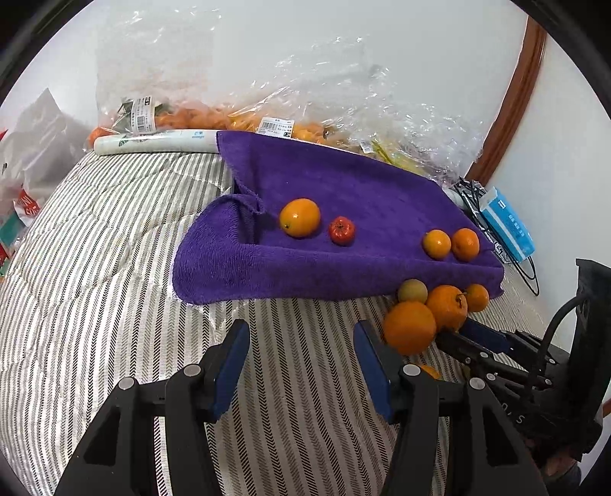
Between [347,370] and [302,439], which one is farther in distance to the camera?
[347,370]

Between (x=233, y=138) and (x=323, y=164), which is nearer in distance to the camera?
(x=233, y=138)

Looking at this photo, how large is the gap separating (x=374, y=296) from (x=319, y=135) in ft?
0.97

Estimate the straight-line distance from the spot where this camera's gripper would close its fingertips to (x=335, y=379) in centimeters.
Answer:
4.4

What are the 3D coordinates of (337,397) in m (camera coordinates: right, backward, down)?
(0.022, -0.128, 0.082)

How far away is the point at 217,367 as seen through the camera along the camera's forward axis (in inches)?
3.04

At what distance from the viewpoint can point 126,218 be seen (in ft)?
0.57

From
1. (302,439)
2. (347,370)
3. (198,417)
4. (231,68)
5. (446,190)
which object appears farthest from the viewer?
(446,190)

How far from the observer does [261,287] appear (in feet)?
0.50

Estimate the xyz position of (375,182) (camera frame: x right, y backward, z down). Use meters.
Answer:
(0.111, -0.324, -0.123)

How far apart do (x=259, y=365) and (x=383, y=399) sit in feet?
0.27

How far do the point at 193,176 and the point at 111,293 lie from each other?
16.7 cm

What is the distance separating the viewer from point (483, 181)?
0.56 m

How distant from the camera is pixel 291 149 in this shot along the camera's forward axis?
0.912 ft

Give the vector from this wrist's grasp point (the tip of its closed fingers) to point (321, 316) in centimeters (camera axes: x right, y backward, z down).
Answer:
(1.4, -3.4, 0.2)

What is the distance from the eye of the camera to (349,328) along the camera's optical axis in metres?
0.16

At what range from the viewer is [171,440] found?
0.04m

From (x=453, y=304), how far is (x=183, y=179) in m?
0.29

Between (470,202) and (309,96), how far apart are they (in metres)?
0.38

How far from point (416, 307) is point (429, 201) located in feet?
0.86

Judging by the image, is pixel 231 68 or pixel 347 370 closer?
pixel 347 370

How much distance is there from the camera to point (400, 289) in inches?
7.07

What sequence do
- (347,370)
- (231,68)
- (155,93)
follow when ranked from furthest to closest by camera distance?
(231,68) → (155,93) → (347,370)

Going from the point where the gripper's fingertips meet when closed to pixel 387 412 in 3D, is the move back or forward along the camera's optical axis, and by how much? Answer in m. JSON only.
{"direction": "back", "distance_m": 0.066}

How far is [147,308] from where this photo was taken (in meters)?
0.13

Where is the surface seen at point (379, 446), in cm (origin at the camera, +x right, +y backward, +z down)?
(4.9, -10.7, 11.3)

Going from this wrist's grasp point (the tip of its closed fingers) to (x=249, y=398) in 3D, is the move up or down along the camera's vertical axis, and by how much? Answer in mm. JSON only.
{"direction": "down", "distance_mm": 41}
